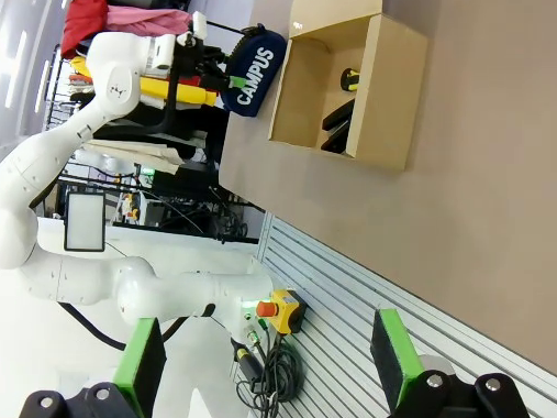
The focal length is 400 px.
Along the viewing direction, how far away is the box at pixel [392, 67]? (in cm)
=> 44.9cm
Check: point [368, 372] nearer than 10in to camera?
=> No
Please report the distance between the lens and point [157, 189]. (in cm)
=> 272.4cm
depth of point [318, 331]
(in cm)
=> 83.1cm
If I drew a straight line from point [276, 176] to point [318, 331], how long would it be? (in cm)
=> 34.3cm
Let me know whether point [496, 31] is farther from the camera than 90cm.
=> No
